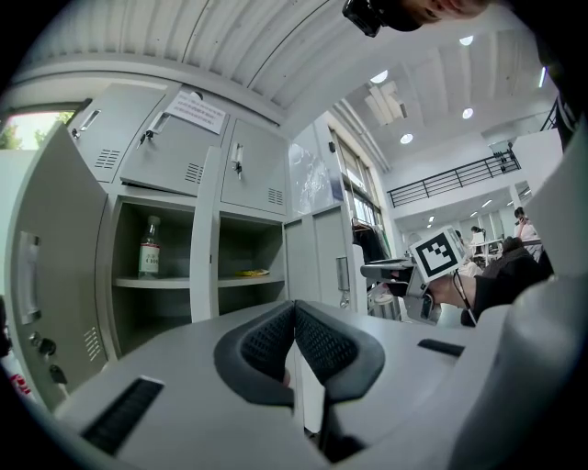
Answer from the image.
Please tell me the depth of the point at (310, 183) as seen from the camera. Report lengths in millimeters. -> 852 millimeters
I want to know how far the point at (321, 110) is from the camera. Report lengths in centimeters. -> 116.8 centimeters
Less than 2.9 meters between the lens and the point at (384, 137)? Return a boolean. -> False
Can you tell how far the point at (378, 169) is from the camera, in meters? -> 5.537 meters
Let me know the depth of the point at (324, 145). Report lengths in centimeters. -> 208.4 centimeters
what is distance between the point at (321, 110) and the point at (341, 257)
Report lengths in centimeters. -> 157.8 centimeters
